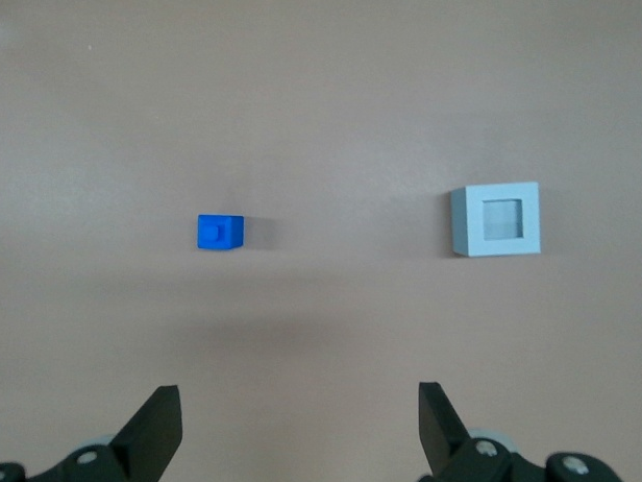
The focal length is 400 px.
The image puts pixel (x=494, y=391) at a depth of 594 millimetres.
The depth of pixel (x=454, y=71) is 571 millimetres.
In the real scene, pixel (x=594, y=384) and pixel (x=577, y=61) are separated by 472 millimetres, point to point.
As the crow flies, pixel (x=494, y=391) to pixel (x=454, y=71) is 476 millimetres.
